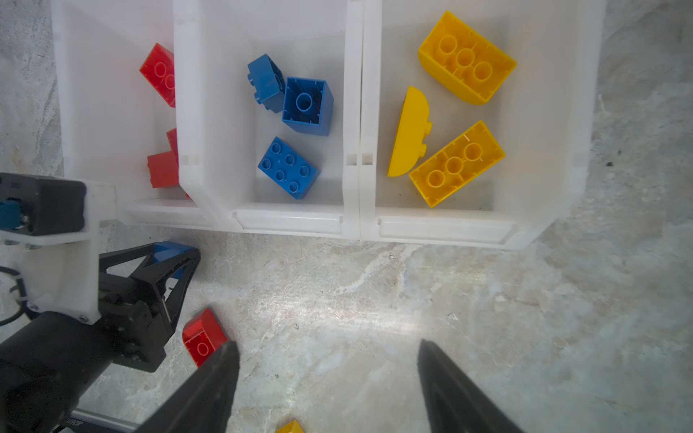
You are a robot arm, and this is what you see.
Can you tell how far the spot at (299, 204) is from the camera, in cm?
The depth is 24.1 cm.
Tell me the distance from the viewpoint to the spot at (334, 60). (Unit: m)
Roughly 0.225 m.
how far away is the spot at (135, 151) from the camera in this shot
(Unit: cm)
Roughly 24.6 cm from the viewpoint.
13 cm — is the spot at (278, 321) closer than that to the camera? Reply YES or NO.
NO.
